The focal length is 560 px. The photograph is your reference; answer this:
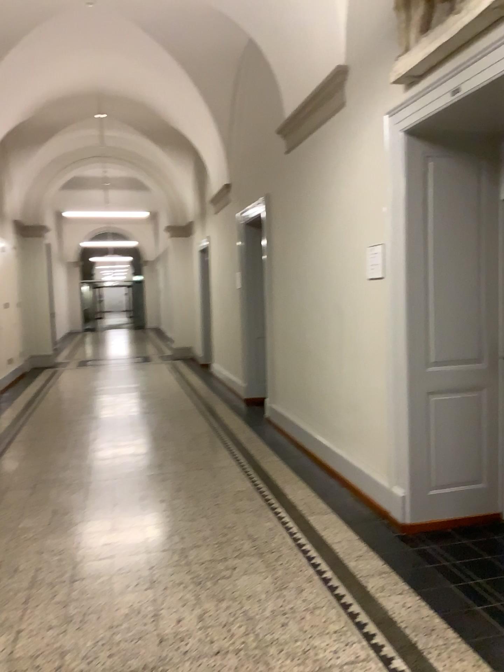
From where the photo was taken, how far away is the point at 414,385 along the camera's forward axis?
3.31 m

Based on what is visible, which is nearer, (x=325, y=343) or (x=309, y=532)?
(x=309, y=532)

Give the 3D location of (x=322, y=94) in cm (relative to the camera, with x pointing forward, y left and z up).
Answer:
(403, -52, 169)

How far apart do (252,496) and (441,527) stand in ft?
4.34

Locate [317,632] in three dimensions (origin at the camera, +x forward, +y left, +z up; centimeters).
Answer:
(239, -29, -130)

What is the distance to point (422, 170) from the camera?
3.26 m

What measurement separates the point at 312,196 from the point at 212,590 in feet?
9.52

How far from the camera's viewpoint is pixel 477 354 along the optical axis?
337 cm

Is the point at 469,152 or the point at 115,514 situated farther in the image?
the point at 115,514

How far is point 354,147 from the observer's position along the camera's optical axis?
399 cm

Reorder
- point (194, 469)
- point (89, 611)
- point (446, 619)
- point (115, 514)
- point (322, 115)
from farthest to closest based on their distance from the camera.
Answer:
point (194, 469) → point (322, 115) → point (115, 514) → point (89, 611) → point (446, 619)

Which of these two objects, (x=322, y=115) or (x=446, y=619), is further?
(x=322, y=115)

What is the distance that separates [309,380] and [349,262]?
3.54ft

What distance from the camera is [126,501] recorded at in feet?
13.1

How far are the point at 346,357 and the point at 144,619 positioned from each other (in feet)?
7.31

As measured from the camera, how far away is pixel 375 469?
12.2 feet

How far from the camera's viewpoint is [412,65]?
2857 millimetres

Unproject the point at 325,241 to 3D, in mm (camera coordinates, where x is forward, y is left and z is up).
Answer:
(4188, -559, 653)

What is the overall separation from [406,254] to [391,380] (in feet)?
2.46

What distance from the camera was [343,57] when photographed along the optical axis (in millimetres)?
4211

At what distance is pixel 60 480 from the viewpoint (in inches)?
177

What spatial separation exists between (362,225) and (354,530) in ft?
6.32

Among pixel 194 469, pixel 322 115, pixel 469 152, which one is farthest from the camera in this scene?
pixel 194 469
